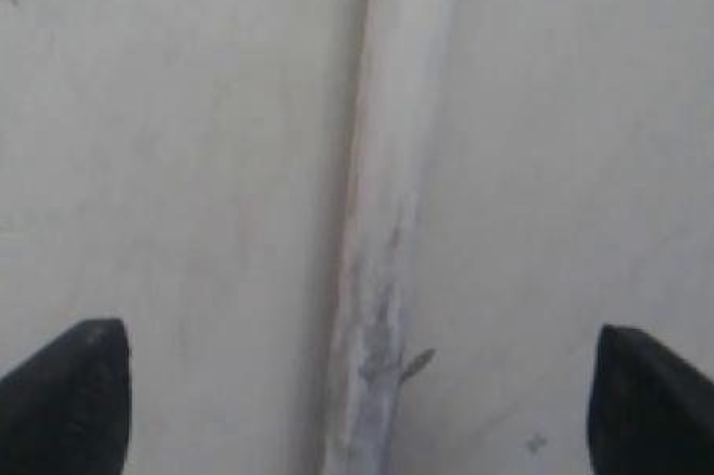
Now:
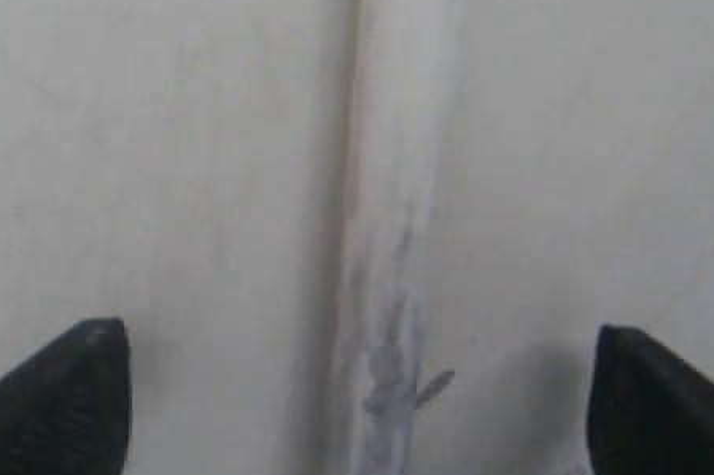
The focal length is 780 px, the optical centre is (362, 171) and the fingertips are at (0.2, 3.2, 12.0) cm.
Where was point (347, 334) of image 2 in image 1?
[346, 313]
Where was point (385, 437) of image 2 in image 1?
[375, 401]
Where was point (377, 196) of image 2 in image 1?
[372, 201]
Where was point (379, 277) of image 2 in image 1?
[372, 265]
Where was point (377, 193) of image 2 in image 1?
[372, 198]
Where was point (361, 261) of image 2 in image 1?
[358, 252]
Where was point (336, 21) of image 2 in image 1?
[342, 62]
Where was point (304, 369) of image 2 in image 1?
[308, 344]
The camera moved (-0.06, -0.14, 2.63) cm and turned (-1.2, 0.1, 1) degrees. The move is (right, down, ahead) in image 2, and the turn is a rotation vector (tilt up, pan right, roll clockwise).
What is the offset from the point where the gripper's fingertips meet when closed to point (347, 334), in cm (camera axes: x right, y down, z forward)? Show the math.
Same point in image 1: (346, 313)
Lens distortion: small
With the camera's turn undone = (346, 313) rotated by (1.2, -0.1, -1) degrees = (347, 296)
Shift in y = 296 - 334 = -38 px
Pixels from centre = 296 - 171 = 125 px
Depth = (focal length * move down - pixels from centre * move ahead) / shift = (780 * (-0.14) - 125 * 2.63) / (-38) = (-109.2 - 328.75) / (-38) = -437.95 / (-38) = 11.5 cm
Right of the camera = (x - centre x) * depth / focal length = (347 - 362) * 11.5 / 780 = -0.2 cm
Down from the camera = (y - centre y) * depth / focal length = (334 - 171) * 11.5 / 780 = 2.4 cm
Offset = (right, down, depth) - fingertips = (-0.2, 2.4, 11.5) - (0.2, 3.2, 12.0) = (-0.4, -0.8, -0.5) cm
Between the fingers? yes
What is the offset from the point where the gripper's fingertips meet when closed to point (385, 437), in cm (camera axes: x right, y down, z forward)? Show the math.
Same point in image 1: (375, 401)
Lens distortion: small
With the camera's turn undone = (375, 401) rotated by (1.2, -0.1, -1) degrees = (377, 383)
Shift in y = 383 - 437 = -54 px
Pixels from centre = 383 - 171 = 212 px
Depth = (focal length * move down - pixels from centre * move ahead) / shift = (780 * (-0.14) - 212 * 2.63) / (-54) = (-109.2 - 557.56) / (-54) = -666.76 / (-54) = 12.3 cm
Right of the camera = (x - centre x) * depth / focal length = (385 - 362) * 12.3 / 780 = 0.4 cm
Down from the camera = (y - centre y) * depth / focal length = (437 - 171) * 12.3 / 780 = 4.2 cm
Offset = (right, down, depth) - fingertips = (0.4, 4.2, 12.3) - (0.2, 3.2, 12.0) = (0.2, 1.0, 0.3) cm
Between the fingers? maybe
